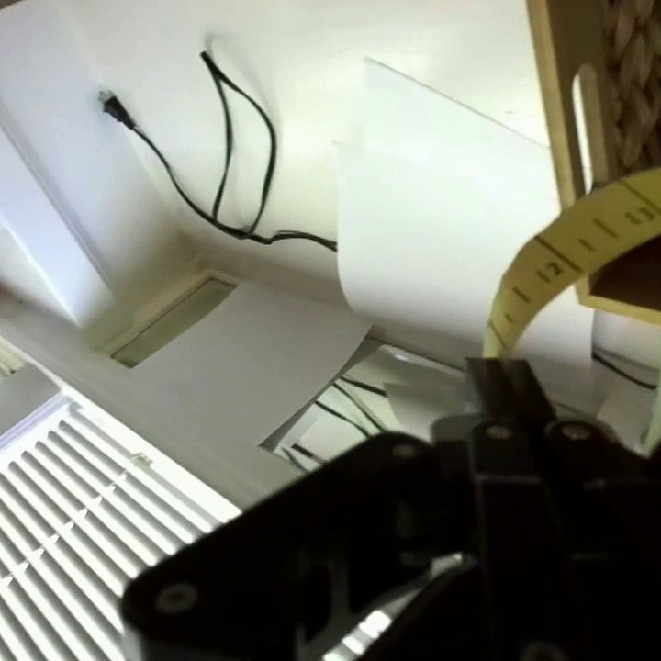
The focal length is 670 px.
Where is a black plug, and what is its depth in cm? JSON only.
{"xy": [113, 106], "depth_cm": 88.9}
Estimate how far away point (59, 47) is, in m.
0.845
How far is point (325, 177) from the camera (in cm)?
69.4
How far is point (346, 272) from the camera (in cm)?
71.8
